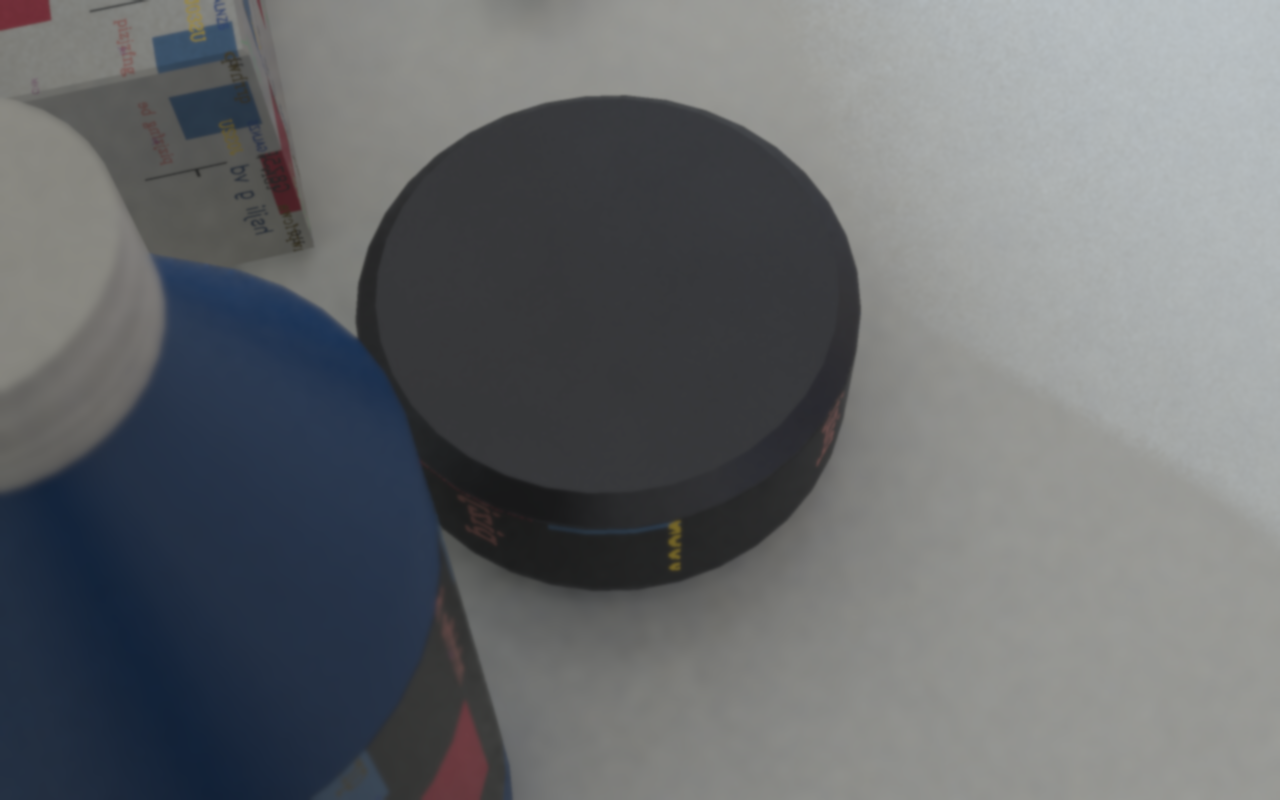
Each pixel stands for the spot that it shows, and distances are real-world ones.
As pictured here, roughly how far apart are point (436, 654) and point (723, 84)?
18.4 cm

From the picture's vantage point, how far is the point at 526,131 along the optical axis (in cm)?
29.6

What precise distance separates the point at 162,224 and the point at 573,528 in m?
0.102

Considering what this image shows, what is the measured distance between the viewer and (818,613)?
0.290m

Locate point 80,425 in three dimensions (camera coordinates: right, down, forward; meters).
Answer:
(-0.044, 0.002, 0.133)

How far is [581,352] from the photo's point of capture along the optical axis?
27.4 centimetres

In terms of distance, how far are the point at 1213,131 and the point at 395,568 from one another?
0.750 ft

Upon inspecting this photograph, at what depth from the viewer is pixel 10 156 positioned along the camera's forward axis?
5.26 inches

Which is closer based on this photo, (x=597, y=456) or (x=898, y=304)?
(x=597, y=456)

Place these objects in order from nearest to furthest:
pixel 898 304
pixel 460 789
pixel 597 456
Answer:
pixel 460 789, pixel 597 456, pixel 898 304

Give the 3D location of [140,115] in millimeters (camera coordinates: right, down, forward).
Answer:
(-83, -47, 281)

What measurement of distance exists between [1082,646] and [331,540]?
0.542 feet

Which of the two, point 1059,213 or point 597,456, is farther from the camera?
point 1059,213

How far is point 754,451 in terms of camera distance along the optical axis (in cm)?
26.6

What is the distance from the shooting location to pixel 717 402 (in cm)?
27.0

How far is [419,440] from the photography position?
27.0cm

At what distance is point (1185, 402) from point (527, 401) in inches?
4.86

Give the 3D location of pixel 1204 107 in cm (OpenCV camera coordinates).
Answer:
(11.3, -5.9, 33.9)

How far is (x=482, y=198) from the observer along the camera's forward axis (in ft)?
0.948

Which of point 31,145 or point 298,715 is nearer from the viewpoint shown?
point 31,145

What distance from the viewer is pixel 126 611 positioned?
0.148 m

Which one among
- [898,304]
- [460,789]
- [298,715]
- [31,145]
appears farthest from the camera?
[898,304]
